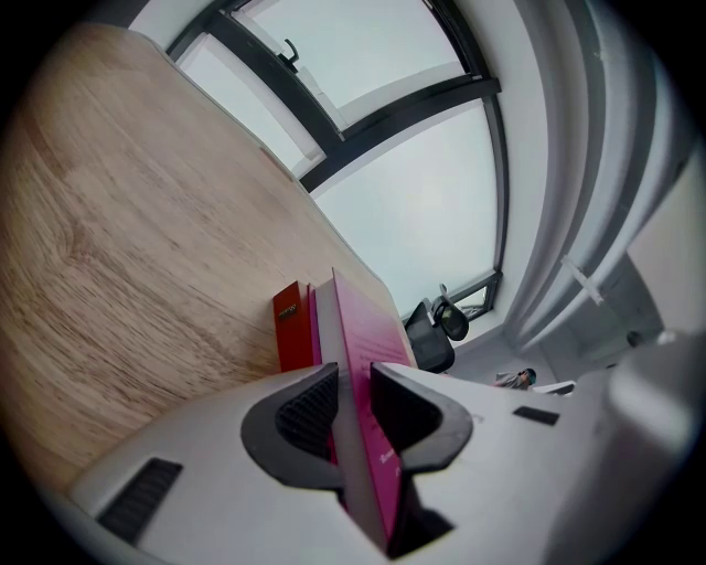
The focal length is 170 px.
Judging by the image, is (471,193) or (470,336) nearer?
(471,193)

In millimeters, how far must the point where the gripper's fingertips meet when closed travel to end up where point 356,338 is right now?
17

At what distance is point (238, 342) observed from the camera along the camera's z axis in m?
0.10

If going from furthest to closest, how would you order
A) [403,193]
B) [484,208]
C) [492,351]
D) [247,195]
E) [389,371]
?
1. [492,351]
2. [484,208]
3. [403,193]
4. [247,195]
5. [389,371]

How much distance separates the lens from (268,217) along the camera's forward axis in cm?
21.3

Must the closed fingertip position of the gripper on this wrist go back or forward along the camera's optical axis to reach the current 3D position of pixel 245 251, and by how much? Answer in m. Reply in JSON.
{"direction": "forward", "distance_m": 0.038}

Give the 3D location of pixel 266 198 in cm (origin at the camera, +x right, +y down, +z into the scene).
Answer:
(-13.9, -13.5, 23.2)

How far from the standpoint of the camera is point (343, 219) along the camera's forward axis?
918 millimetres

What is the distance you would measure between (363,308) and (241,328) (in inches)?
4.05

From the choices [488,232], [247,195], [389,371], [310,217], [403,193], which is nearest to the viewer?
[389,371]

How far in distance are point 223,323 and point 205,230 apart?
87 millimetres

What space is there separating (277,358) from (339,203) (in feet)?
2.87

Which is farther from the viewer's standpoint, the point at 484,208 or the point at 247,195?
the point at 484,208

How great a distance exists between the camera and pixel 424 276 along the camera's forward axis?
1.39m

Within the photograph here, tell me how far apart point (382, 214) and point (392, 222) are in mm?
88

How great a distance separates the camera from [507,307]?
5.222 ft

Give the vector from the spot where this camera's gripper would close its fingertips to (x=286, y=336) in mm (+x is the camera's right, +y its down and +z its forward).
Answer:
(-63, -10, 17)

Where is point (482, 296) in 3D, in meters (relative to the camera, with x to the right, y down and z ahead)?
(1.823, 0.199, 2.007)

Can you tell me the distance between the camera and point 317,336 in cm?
12.5

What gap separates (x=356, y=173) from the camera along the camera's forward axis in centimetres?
75.0

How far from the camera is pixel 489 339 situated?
2.13 m

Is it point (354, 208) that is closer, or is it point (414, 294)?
point (354, 208)

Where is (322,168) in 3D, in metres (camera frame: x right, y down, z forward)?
(-0.131, -0.485, 0.622)

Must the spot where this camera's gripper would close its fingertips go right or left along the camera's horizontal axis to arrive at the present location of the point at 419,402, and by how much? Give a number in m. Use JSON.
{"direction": "right", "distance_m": 0.020}

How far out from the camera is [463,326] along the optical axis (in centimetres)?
69.7

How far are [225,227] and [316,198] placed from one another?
0.76 meters

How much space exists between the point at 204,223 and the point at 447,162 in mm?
1097
